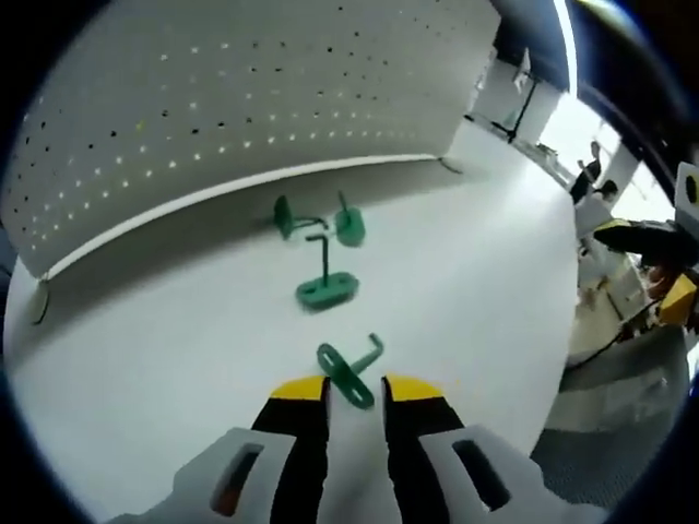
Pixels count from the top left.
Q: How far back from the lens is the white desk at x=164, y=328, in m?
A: Around 0.116m
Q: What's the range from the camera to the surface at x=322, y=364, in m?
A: Around 0.126m
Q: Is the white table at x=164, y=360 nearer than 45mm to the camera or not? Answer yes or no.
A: No
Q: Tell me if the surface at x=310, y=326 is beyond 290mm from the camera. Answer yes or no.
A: No
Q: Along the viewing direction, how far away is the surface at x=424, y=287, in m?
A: Around 0.189m
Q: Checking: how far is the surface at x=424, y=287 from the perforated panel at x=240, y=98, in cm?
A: Around 23.4cm
